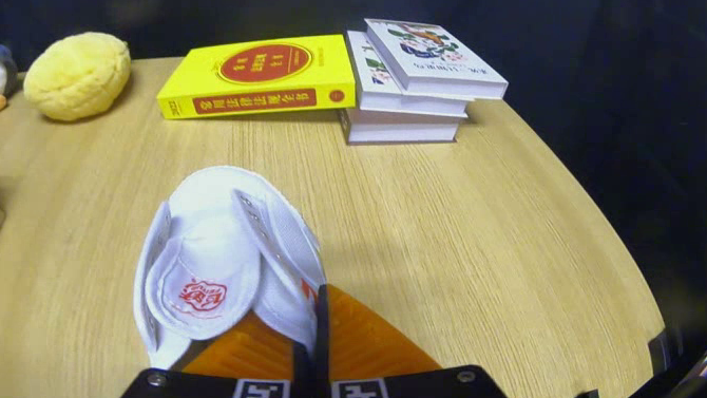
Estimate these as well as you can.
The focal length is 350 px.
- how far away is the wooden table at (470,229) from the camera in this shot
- About 34.8 cm.
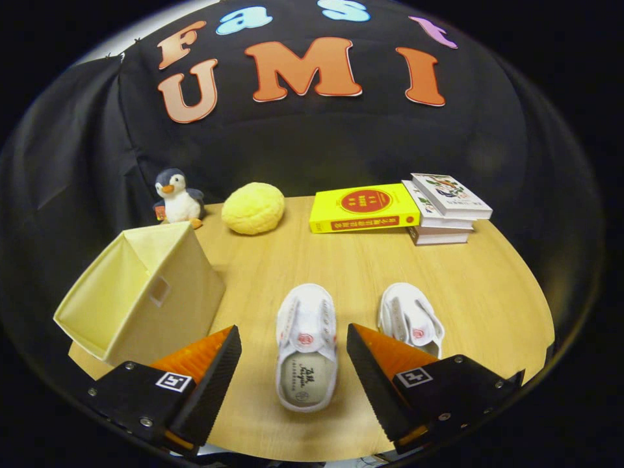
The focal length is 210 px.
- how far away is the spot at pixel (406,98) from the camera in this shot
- About 53.4 cm.
